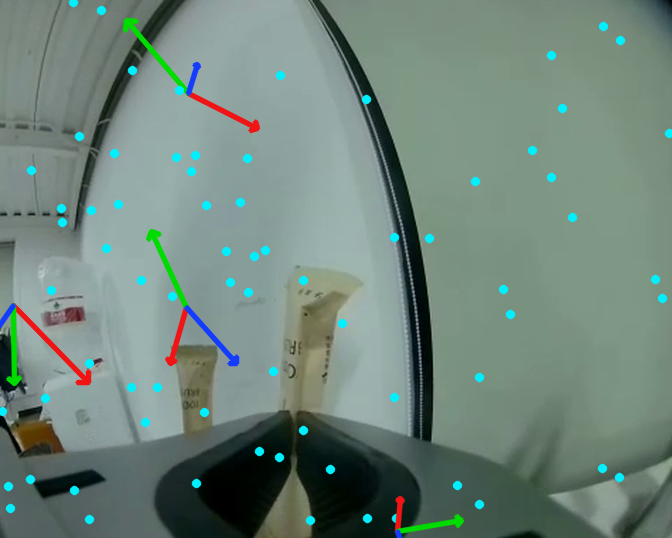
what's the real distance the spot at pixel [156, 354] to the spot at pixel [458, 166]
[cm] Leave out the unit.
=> 62.3
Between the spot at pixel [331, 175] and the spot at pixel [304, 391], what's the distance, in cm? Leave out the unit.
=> 15.9
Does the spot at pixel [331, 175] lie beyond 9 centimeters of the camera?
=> yep
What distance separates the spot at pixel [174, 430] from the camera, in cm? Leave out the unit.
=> 30.2
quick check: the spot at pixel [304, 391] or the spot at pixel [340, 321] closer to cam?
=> spot at pixel [304, 391]
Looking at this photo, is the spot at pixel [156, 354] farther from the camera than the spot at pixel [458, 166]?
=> yep
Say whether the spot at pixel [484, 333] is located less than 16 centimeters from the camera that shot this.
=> nope
